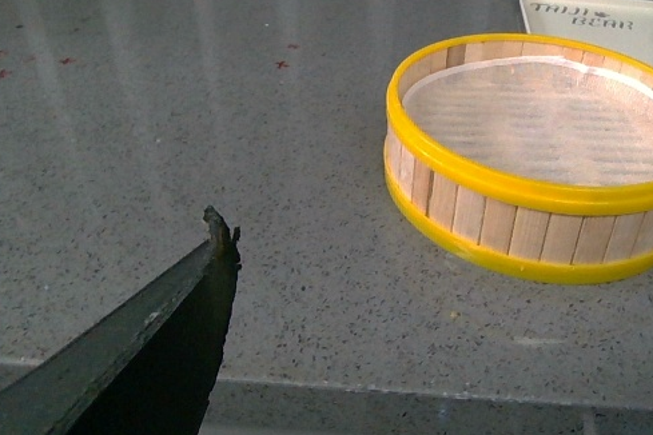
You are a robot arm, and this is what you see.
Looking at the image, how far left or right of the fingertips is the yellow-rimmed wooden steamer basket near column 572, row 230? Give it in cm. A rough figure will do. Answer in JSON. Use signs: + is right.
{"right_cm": 8}
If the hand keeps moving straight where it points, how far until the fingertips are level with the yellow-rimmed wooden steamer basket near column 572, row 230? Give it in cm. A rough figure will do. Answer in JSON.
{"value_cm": 14}
